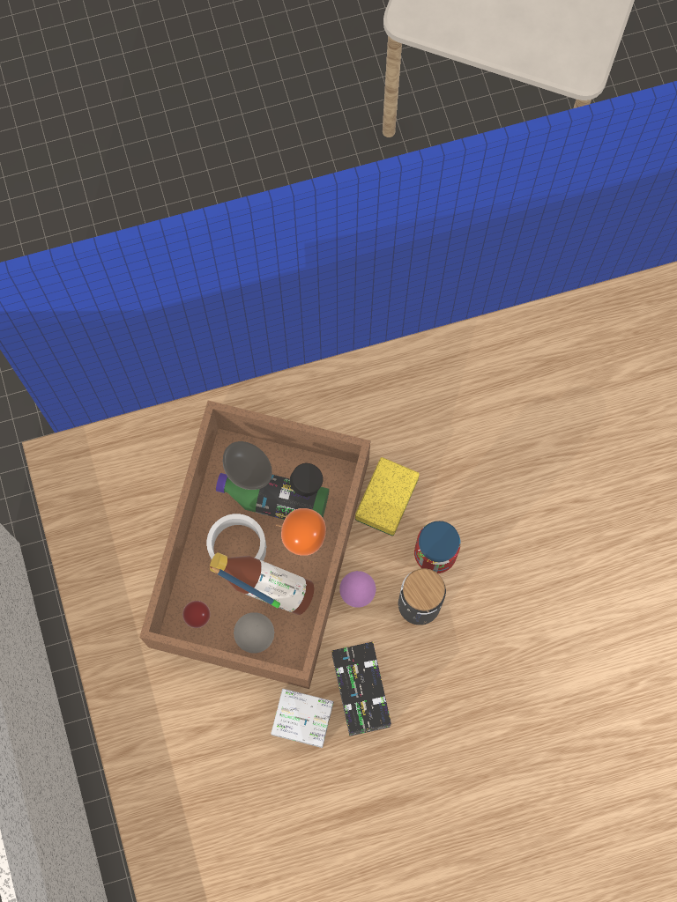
For this image, determine the depth of the jar at pixel (421,596). Report lengths in metres.
Answer:
2.41
How far do you reckon the box at pixel (360,689) is from the jar at pixel (421,596) in metres?
Answer:
0.17
From this vantage point, how far off is the box at pixel (360,689) in metres?
Answer:
2.46
Depth to the ball at pixel (357,588), please. Report lengths in metres.
Answer:
2.51
